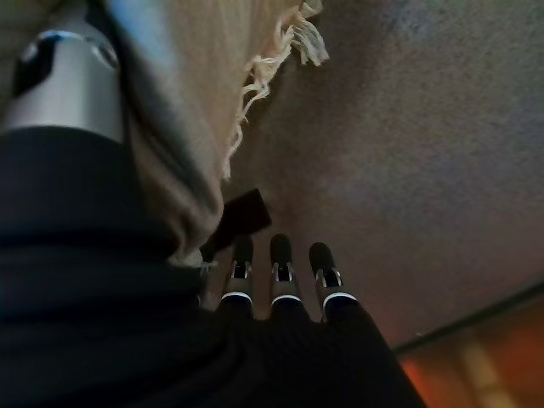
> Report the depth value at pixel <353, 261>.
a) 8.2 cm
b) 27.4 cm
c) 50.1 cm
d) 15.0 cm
c
